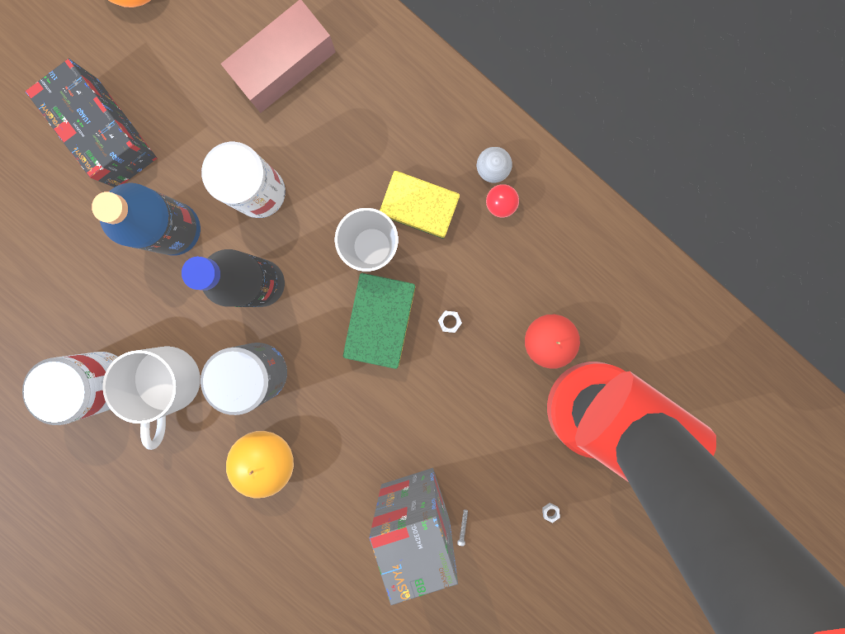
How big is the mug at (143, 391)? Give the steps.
Actual size: about 10.0 cm
Opposite edges: (123, 419), (177, 348)
Apparent size = sqrt((177 - 123)^2 + (419 - 348)^2) = 89 px
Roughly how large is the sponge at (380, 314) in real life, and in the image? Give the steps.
Actual size: about 10.3 cm
Opposite edges: (370, 362), (388, 278)
Apparent size = sqrt((388 - 370)^2 + (362 - 278)^2) = 86 px
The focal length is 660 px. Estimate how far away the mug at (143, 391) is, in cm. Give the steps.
Distance = focal length * actual size / apparent size = 660 * 10.0 / 89 = 74.2 cm
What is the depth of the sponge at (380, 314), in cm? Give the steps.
Distance = focal length * actual size / apparent size = 660 * 10.3 / 86 = 79.0 cm
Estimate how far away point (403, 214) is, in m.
0.797
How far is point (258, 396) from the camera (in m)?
0.716
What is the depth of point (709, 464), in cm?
47.1
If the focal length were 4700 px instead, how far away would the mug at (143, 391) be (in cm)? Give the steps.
Distance = focal length * actual size / apparent size = 4700 * 10.0 / 89 = 528.1 cm
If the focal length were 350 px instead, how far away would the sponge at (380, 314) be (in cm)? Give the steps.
Distance = focal length * actual size / apparent size = 350 * 10.3 / 86 = 41.9 cm
